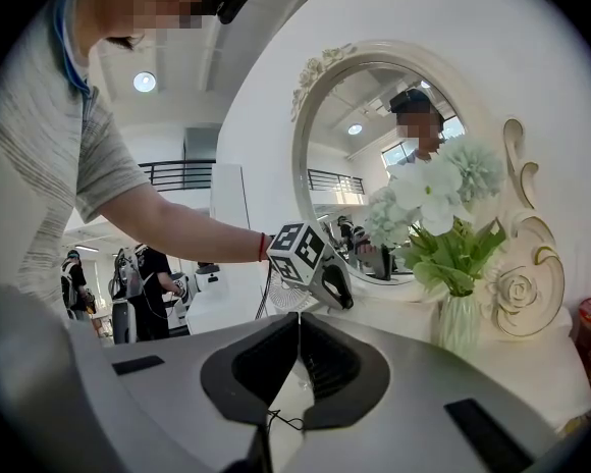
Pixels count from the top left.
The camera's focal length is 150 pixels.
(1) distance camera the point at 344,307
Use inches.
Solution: The depth is 11.9 inches.
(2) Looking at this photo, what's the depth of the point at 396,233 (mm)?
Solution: About 109 millimeters from the camera.
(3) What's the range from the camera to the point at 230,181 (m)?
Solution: It's about 1.249 meters away.
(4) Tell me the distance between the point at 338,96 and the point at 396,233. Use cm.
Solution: Around 49.2 centimeters, point to point.
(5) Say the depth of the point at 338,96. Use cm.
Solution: About 35.9 centimeters.
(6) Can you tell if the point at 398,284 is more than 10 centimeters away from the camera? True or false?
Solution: True
